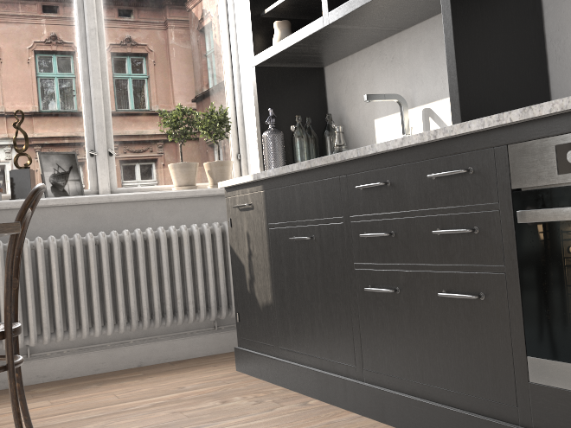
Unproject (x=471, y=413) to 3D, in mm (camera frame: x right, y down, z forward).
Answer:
(538, 577, 2203)

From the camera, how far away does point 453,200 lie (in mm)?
2214

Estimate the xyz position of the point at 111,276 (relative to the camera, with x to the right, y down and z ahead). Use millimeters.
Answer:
(-947, 338, 4218)

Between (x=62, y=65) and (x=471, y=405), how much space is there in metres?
3.16

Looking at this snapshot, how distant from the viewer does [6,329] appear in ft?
8.09

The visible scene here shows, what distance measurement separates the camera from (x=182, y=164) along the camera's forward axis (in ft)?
14.5

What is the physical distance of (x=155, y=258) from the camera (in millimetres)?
4138

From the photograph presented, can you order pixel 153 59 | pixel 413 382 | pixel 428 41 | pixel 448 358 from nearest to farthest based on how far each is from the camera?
pixel 448 358 < pixel 413 382 < pixel 428 41 < pixel 153 59

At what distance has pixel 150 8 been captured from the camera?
4629mm

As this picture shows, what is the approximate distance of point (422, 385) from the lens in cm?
243

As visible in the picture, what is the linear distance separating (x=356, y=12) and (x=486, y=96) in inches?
30.4

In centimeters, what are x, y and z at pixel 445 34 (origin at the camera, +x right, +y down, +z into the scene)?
(53, -59, 251)

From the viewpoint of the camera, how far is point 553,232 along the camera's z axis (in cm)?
187

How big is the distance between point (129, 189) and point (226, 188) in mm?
897

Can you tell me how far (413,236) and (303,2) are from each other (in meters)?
1.76

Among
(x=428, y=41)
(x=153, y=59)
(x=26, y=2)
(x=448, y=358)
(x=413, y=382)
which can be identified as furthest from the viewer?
(x=153, y=59)

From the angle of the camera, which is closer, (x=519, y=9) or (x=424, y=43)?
(x=519, y=9)

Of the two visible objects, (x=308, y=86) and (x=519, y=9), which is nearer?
(x=519, y=9)

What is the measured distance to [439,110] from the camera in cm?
322

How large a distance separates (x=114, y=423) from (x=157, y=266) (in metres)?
1.43

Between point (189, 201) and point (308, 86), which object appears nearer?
point (308, 86)

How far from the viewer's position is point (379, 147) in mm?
2495

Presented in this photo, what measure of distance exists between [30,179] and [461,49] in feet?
8.26
